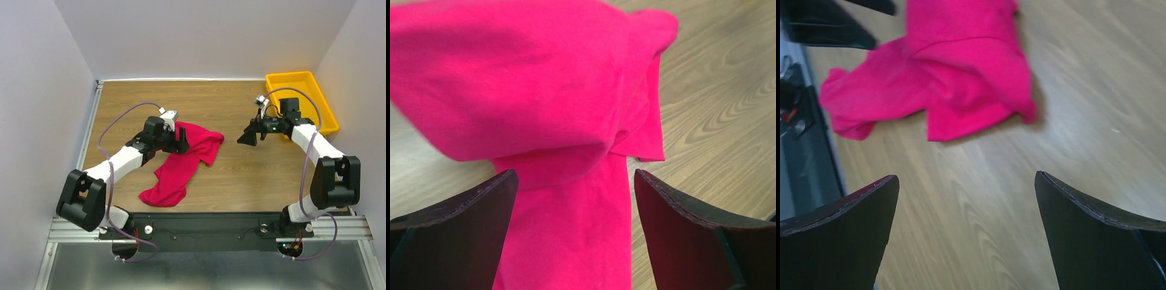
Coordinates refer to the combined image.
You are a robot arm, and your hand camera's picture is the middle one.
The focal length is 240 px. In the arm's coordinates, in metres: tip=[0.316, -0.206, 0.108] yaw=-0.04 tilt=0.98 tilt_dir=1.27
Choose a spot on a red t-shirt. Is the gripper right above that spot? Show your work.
Red t-shirt: pixel (547, 109)
Going straight down, the gripper lands at: (556, 171)
Error right in the image ≈ -0.019 m
Error up in the image ≈ 0.040 m
Image right, in the arm's axes = (cos(yaw), sin(yaw)) = (cos(-0.04), sin(-0.04)) = (0.999, -0.040)
Image up, in the arm's axes = (-sin(yaw), cos(yaw)) = (0.040, 0.999)
Move = error right × image right + error up × image up = -0.019 × (0.999, -0.040) + 0.040 × (0.040, 0.999) = (-0.017, 0.041) m
Target = tip + move = (0.316, -0.206) + (-0.017, 0.041) = (0.299, -0.165) m
Length of the move = √((-0.017)² + 0.041²) = 0.044 m
Lined up (within 0.02 m)? 0.044 ≥ 0.02, so no
